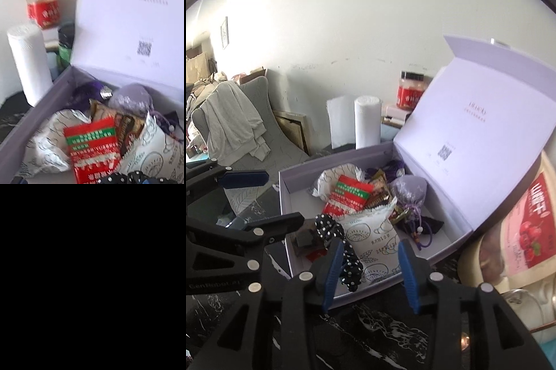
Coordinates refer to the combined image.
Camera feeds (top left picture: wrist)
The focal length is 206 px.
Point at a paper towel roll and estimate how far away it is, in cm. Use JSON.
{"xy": [28, 60], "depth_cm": 28.5}
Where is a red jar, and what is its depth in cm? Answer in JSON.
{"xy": [42, 5], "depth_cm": 38.0}
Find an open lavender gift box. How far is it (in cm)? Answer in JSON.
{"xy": [8, 171], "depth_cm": 23.9}
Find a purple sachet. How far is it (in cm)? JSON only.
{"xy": [131, 100], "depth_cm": 26.9}
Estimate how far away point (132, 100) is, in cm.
26.9
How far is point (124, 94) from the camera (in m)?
0.279
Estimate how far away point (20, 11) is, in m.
0.435
